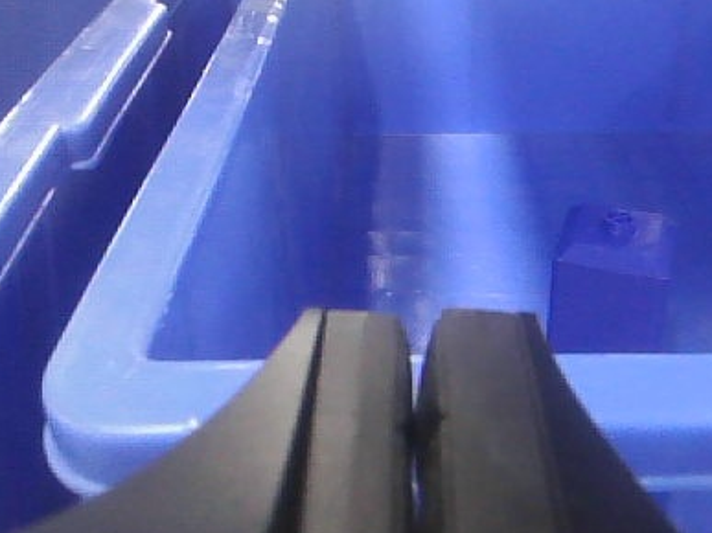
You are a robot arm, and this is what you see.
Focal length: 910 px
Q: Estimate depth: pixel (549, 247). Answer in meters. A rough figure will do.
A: approximately 0.49 meters
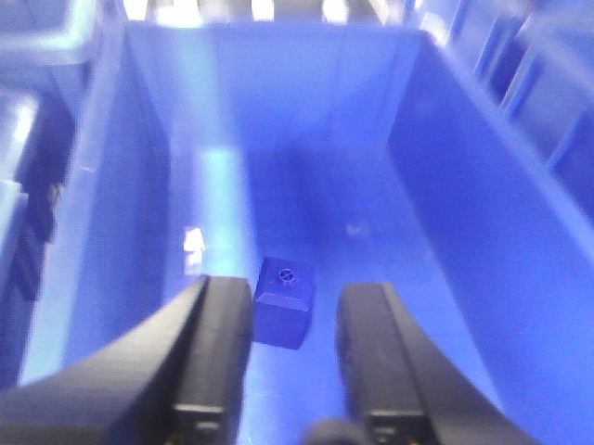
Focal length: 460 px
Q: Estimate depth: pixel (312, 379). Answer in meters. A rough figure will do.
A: approximately 0.39 meters
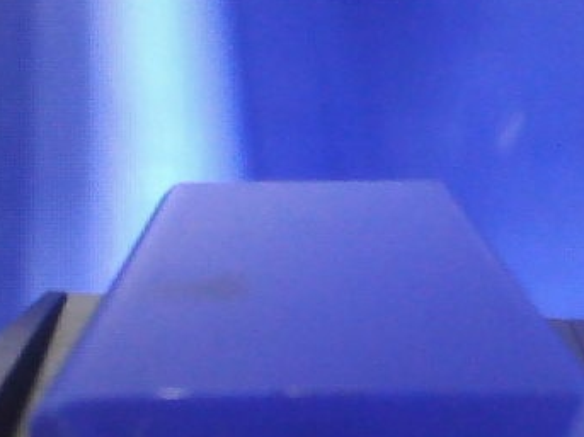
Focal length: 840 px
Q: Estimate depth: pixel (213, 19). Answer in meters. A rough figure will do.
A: approximately 0.39 meters
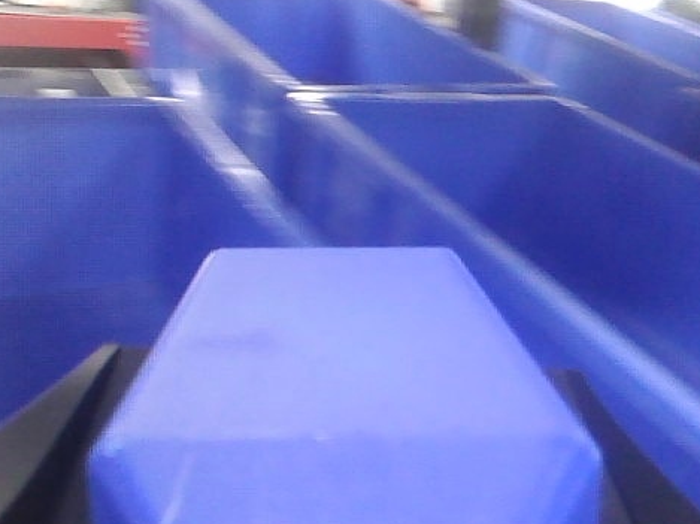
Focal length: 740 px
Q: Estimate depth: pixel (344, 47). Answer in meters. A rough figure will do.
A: approximately 1.15 meters
